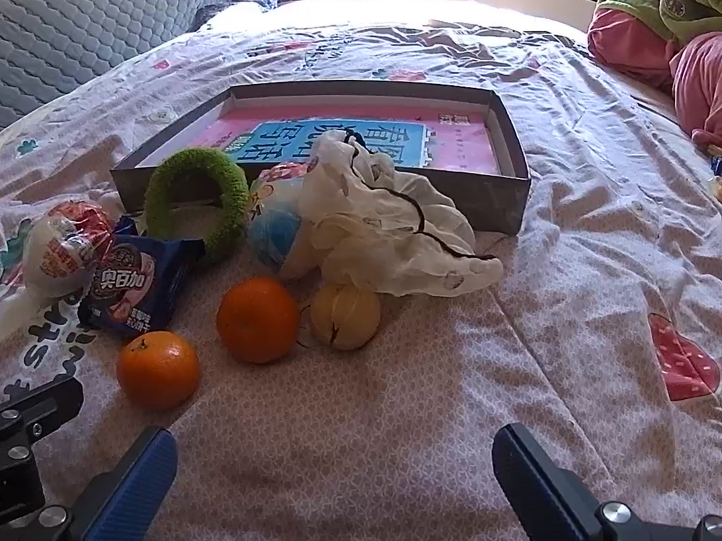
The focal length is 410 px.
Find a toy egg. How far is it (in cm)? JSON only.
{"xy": [346, 316], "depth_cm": 17.9}
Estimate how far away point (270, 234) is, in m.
0.186
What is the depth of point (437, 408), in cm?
16.2
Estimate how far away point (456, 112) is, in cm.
37.6
